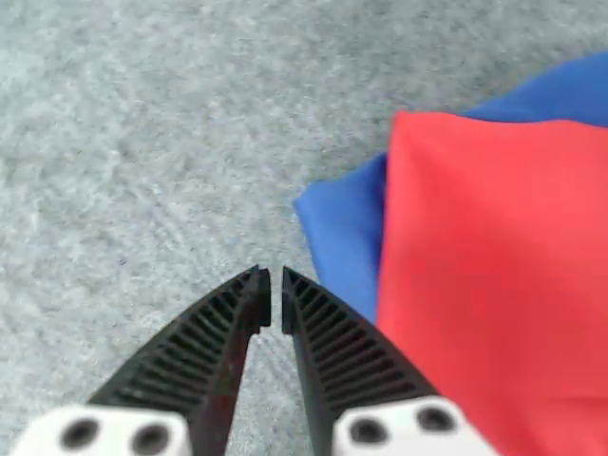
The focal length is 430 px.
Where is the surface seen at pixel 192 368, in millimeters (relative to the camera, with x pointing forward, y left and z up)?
(91, 22, -31)

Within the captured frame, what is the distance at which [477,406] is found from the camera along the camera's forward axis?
0.633ft

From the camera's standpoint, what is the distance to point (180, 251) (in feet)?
0.729

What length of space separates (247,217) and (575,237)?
14.6 cm

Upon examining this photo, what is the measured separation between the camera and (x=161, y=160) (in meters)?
0.216

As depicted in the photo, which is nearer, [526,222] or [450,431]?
[450,431]

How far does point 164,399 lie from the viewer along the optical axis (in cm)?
8.3

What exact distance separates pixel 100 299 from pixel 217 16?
0.511 ft

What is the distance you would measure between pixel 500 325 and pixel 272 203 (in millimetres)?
118

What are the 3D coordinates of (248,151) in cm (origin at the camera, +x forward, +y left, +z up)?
(21.2, 2.5, 3.5)

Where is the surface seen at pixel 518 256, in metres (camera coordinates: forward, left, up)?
(0.185, -0.094, -0.014)

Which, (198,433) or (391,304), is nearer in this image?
(198,433)

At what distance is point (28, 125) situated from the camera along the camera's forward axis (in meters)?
0.220

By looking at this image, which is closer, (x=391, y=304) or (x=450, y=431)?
(x=450, y=431)

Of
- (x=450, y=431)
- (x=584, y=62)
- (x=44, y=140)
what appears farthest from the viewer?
(x=44, y=140)

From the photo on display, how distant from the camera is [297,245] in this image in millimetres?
217

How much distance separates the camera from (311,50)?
0.669 feet

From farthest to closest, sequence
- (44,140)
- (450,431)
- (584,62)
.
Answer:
1. (44,140)
2. (584,62)
3. (450,431)

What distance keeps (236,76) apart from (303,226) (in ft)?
0.261

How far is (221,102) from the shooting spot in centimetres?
21.0

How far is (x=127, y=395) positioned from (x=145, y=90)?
6.60 inches

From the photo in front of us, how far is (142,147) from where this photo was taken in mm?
216

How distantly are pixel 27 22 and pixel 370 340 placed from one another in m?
0.227
